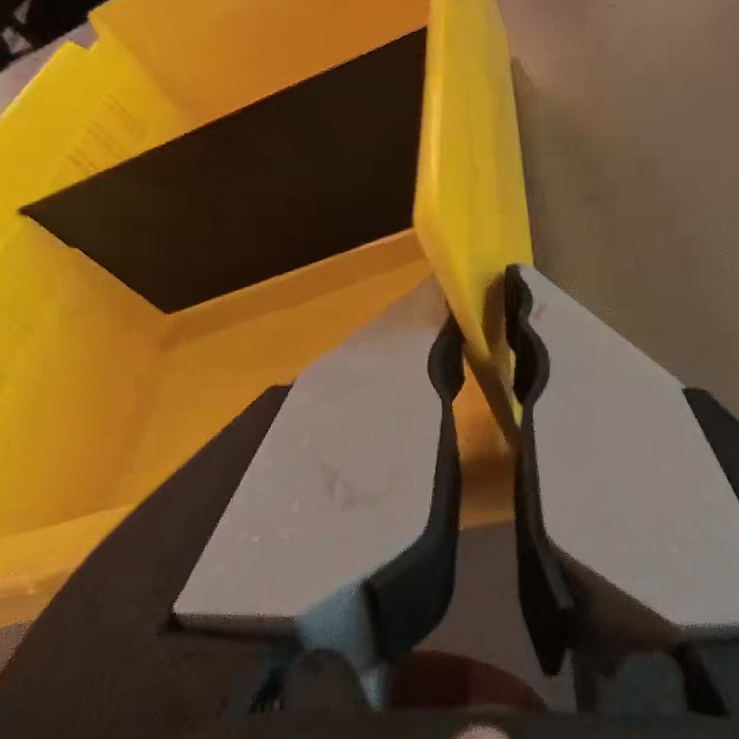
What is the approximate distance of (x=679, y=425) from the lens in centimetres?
8.2

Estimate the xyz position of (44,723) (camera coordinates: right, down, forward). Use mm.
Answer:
(-27, 31, 65)

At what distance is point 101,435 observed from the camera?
0.925 ft

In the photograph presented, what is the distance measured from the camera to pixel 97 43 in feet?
1.104

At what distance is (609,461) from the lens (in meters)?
0.079

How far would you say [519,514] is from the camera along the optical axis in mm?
82

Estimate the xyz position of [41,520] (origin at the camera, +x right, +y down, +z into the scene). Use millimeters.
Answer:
(-108, 51, 253)

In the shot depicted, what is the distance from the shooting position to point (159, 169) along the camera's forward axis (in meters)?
0.259

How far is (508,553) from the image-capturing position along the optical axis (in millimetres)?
200

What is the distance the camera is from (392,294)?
0.258m

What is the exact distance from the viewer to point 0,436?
0.252m
